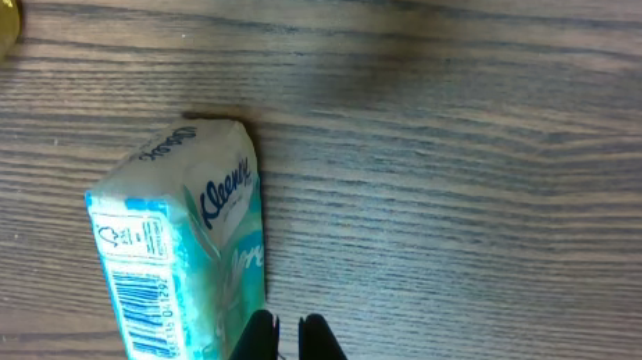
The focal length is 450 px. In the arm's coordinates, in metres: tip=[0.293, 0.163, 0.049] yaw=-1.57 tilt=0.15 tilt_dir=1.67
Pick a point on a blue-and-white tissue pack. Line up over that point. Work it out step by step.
Blue-and-white tissue pack: pixel (174, 206)
Going straight down, the gripper lands at: (328, 204)
Gap right in the picture ~ -0.028 m
Gap up in the picture ~ 0.026 m
Picture right, in the arm's axes = (cos(yaw), sin(yaw)) = (cos(-1.57), sin(-1.57)) = (0.001, -1.000)
Picture up, in the arm's axes = (-sin(yaw), cos(yaw)) = (1.000, 0.001)
Move = gap right * picture right + gap up * picture up = -0.028 * (0.001, -1.000) + 0.026 * (1.000, 0.001) = (0.026, 0.028) m
Target = tip + move = (0.293, 0.163) + (0.026, 0.028) = (0.319, 0.191) m
Length of the move = sqrt(0.026**2 + 0.028**2) = 0.038 m
Lined up before moving (within 0.02 m)? 0.038 >= 0.02, so no
